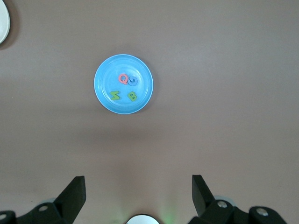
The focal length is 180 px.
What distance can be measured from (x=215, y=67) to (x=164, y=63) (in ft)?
0.55

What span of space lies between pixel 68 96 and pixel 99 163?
270 mm

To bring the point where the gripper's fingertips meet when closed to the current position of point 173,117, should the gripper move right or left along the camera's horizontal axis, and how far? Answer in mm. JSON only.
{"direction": "right", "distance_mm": 91}

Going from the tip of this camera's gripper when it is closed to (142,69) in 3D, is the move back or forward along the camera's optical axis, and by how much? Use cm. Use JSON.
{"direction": "forward", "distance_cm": 43.8}

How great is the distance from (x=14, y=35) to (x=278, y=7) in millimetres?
865

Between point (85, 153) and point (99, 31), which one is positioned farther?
point (85, 153)

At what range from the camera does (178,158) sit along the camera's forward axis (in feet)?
2.18

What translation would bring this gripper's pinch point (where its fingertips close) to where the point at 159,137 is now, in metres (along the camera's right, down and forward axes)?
(0.041, 0.028, 0.489)

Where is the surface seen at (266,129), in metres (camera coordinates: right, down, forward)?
(0.405, 0.060, 0.626)

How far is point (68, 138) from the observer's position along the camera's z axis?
67.3 cm

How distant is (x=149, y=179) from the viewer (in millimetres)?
687

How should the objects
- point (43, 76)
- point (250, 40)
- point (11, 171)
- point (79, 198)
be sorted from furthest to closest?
point (11, 171) > point (43, 76) > point (250, 40) > point (79, 198)

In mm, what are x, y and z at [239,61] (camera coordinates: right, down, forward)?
(293, -167, 589)

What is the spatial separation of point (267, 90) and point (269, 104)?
0.05 metres

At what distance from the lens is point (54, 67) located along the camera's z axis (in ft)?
2.05

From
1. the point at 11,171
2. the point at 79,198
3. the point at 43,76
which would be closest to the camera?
the point at 79,198

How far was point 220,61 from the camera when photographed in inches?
23.32

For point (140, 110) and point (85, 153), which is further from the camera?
point (85, 153)

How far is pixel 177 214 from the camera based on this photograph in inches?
27.91

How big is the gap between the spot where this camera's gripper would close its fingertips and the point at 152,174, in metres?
0.55

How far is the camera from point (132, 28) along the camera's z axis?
58.9cm

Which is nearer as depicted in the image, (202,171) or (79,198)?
(79,198)

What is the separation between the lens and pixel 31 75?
2.084ft

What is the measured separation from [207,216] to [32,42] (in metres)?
0.74

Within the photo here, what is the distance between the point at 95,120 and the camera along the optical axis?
0.65 meters

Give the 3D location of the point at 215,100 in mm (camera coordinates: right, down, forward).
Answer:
(224, -43, 617)

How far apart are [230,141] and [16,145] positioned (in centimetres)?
80.5
